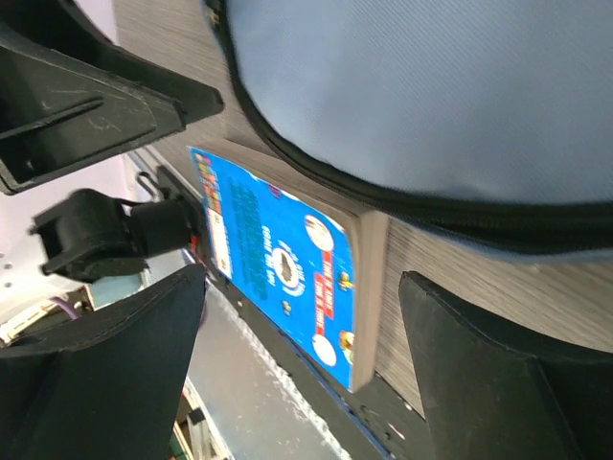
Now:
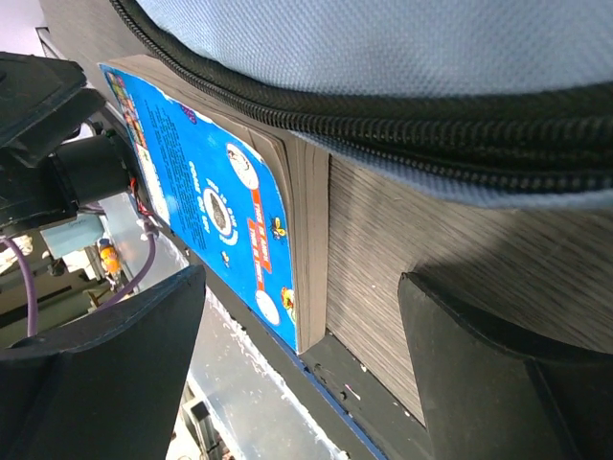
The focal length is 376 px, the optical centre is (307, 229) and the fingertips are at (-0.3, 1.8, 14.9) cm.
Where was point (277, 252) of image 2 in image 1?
[341, 301]
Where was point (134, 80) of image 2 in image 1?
[222, 161]
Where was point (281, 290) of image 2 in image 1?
[339, 333]
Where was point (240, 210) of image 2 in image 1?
[310, 267]
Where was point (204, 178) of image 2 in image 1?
[277, 240]
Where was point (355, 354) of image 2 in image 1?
[401, 393]
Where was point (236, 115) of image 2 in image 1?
[319, 195]
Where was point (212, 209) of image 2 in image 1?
[280, 265]
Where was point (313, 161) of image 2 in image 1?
[377, 231]
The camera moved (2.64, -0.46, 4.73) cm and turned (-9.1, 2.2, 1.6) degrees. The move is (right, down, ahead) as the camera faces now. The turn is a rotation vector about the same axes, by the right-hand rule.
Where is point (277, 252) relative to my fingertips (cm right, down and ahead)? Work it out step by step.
Match in image 1: (341, 301)
Lens distortion: small
Corrected for the turn = (341, 301) rotated by (9.1, -2.2, -1.6) degrees = (327, 240)
Parallax in x = 327 - 277 = 50 px
Pixels from centre = 327 - 307 = 20 px
Depth = (focal length * move right - pixels from centre * move ahead) / parallax = (376 * 2.64 - 20 * 4.73) / 50 = (992.64 - 94.6) / 50 = 898.04 / 50 = 18.0 cm
Right of the camera = (x - centre x) * depth / focal length = (277 - 307) * 18.0 / 376 = -1.4 cm
Down from the camera = (y - centre y) * depth / focal length = (252 - 229) * 18.0 / 376 = 1.1 cm
From the fingertips = (right, down, depth) - fingertips = (-1.4, 1.1, 18.0) - (-0.3, 1.8, 14.9) = (-1.1, -0.7, 3.1) cm
Between the fingers? no
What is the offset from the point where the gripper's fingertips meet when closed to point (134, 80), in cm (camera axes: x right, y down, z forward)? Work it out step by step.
Match in image 1: (222, 161)
Lens distortion: small
Corrected for the turn = (222, 161) rotated by (9.1, -2.2, -1.6) degrees = (200, 99)
Parallax in x = 200 - 134 = 66 px
Pixels from centre = 200 - 307 = -107 px
Depth = (focal length * move right - pixels from centre * move ahead) / parallax = (376 * 2.64 - (-107) * 4.73) / 66 = (992.64 - (-506.11)) / 66 = 1498.75 / 66 = 22.7 cm
Right of the camera ~ -10.6 cm
Down from the camera ~ -9.1 cm
From the fingertips = (right, down, depth) - fingertips = (-10.6, -9.1, 22.7) - (-0.3, 1.8, 14.9) = (-10.3, -10.9, 7.8) cm
Between the fingers? no
